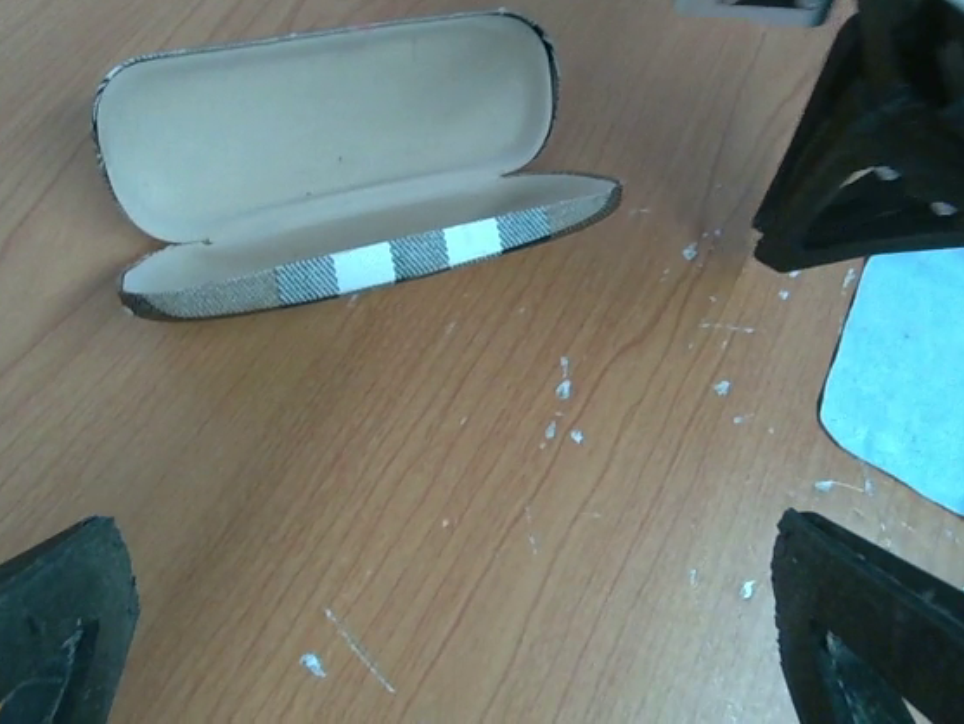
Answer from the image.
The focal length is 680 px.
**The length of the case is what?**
roughly 6.2 in

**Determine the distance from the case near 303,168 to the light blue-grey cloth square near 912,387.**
roughly 9.6 in

